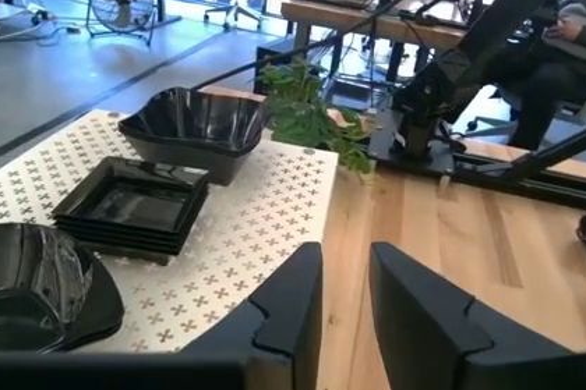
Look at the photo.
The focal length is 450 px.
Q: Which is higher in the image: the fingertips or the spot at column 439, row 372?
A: In the image, the fingertips appear higher than the spot at column 439, row 372.
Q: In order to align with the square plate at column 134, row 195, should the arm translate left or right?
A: Left.
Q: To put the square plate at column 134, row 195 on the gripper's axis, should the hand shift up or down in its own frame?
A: It's down in the gripper's frame.
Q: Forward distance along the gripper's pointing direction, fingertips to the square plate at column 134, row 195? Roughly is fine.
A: The square plate at column 134, row 195: 14 cm.
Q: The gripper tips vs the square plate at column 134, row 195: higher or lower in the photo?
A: In the photo, the gripper tips appear lower than the square plate at column 134, row 195.
